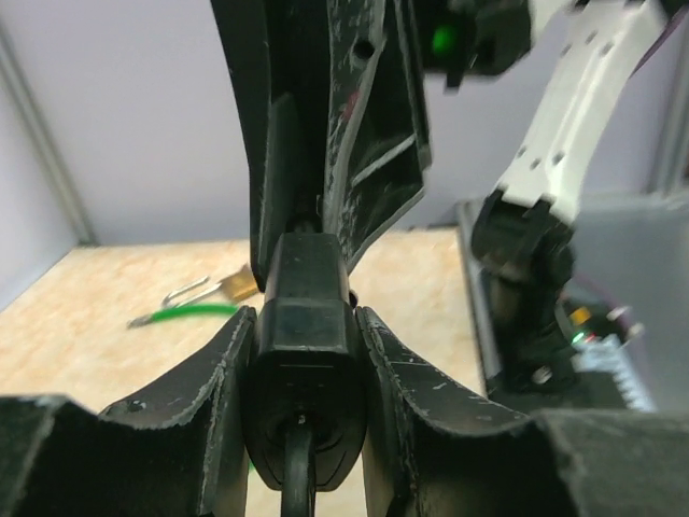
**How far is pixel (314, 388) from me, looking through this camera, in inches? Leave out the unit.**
3.9

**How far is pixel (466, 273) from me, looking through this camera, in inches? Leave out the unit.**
24.7

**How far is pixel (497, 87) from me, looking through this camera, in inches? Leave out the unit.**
26.7

